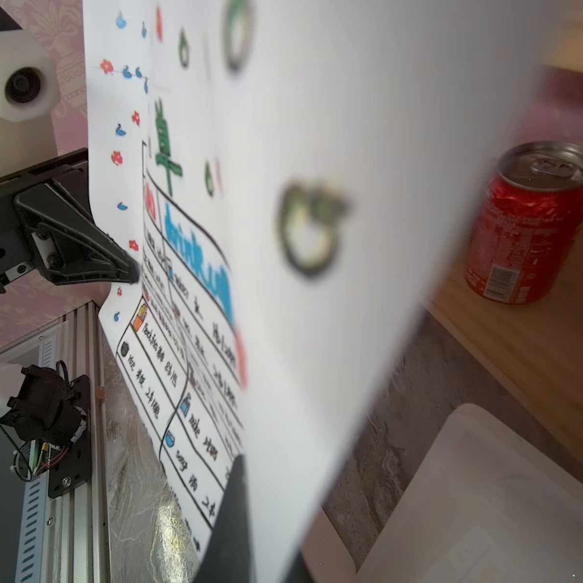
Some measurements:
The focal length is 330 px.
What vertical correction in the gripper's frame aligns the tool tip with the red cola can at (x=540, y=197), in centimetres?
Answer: up 4.0
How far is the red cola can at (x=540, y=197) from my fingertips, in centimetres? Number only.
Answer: 25.0
